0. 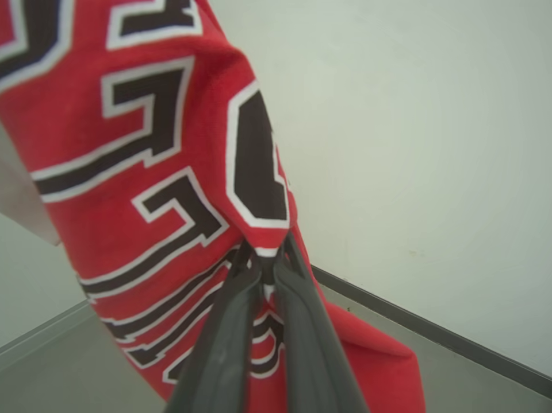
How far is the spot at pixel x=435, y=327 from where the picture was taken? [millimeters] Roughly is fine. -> around 594 millimetres
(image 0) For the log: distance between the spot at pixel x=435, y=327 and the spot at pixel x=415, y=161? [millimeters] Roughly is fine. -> around 372 millimetres
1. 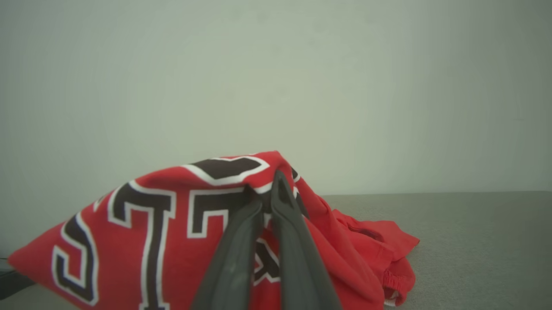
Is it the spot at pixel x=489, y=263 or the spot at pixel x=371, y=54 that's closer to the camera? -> the spot at pixel x=489, y=263
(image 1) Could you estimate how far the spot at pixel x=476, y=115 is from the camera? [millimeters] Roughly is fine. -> around 620 millimetres
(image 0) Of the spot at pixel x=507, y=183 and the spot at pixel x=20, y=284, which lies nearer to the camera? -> the spot at pixel x=507, y=183
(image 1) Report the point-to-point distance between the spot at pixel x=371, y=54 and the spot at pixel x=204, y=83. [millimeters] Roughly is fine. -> around 443 millimetres
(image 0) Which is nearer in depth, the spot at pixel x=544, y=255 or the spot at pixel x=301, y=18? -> the spot at pixel x=544, y=255
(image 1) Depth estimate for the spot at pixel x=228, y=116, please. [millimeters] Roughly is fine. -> around 600 millimetres
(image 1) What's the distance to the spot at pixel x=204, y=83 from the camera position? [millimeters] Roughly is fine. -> around 563 millimetres
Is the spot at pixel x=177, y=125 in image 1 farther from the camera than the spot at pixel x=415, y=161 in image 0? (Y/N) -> Y
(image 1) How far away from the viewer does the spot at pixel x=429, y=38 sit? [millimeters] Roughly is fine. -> around 535 millimetres
